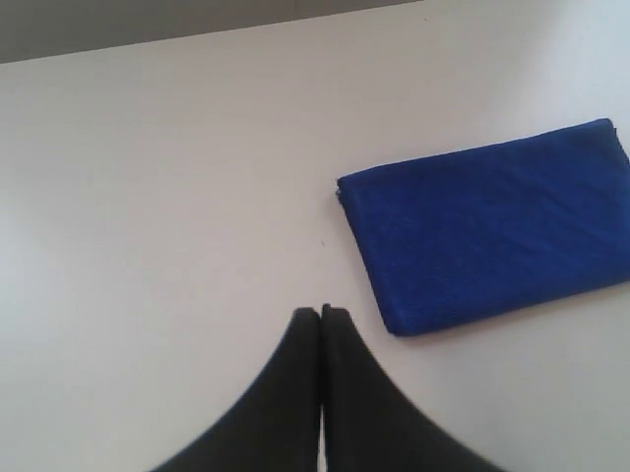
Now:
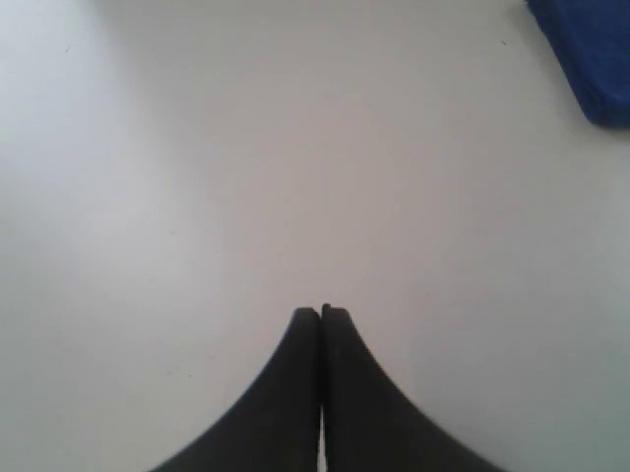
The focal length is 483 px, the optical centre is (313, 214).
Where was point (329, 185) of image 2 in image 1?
hidden
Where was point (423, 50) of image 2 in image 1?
[265, 259]
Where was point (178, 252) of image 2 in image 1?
out of view
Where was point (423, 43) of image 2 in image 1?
[264, 251]
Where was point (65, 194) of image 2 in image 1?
out of view
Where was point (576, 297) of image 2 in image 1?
out of view
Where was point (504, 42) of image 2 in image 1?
[325, 246]
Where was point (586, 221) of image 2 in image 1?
hidden
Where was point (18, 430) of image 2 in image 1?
out of view
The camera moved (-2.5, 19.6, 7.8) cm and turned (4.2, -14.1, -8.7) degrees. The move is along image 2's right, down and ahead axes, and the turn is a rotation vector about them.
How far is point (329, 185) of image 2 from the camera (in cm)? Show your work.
Same point in image 1: hidden, so can't triangulate
Depth ≈ 28.5 cm
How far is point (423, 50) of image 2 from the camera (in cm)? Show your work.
Same point in image 1: (265, 259)
Lens distortion: small
With the camera's turn undone = (265, 259) rotated by (-4.2, 14.1, 8.7) degrees = (375, 297)
Disparity in y = 297 - 50 = 247 px
Pixels from centre = 297 - 214 = 83 px
Depth = (focal length × move down - pixels from centre × move ahead) / disparity = (483 × 19.6 - 83 × 7.8) / 247 = (9466.8 - 647.4) / 247 = 8819.4 / 247 = 35.7 cm
